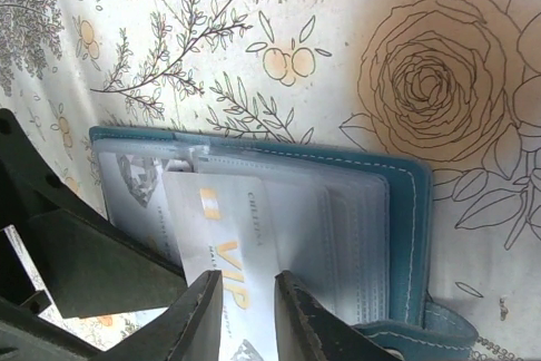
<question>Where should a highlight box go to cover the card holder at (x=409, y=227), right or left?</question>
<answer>right</answer>
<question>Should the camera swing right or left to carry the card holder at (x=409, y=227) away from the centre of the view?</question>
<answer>left</answer>
